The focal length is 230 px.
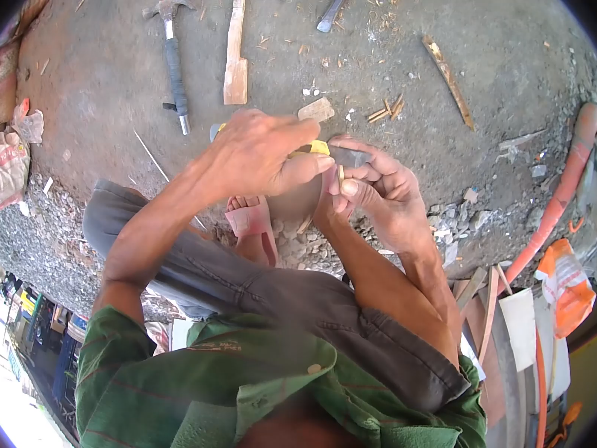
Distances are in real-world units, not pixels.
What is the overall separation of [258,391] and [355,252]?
29.3 centimetres

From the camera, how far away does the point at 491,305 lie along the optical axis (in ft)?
2.326

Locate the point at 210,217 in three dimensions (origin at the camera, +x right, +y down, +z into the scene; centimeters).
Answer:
(-24.1, -1.8, 60.2)

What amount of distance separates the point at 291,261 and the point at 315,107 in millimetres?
467

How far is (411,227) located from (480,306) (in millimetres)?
1098

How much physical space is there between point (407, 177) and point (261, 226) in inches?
15.81

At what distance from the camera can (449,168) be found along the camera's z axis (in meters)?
0.452

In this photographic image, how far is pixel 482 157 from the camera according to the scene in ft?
1.362

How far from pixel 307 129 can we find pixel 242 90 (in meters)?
0.228

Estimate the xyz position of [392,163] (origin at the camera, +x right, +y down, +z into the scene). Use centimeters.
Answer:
(8.9, -5.7, 20.1)

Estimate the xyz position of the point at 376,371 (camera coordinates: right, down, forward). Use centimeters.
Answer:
(7.6, 14.1, 17.9)

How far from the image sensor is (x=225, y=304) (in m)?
0.308

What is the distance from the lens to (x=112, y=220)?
254 mm

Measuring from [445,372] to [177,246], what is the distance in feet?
1.231

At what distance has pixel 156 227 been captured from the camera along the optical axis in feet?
0.726

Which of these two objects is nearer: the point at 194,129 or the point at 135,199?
the point at 135,199

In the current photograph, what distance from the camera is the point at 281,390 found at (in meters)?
0.114

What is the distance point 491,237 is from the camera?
1.993 feet

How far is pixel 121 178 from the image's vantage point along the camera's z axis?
49.6 cm
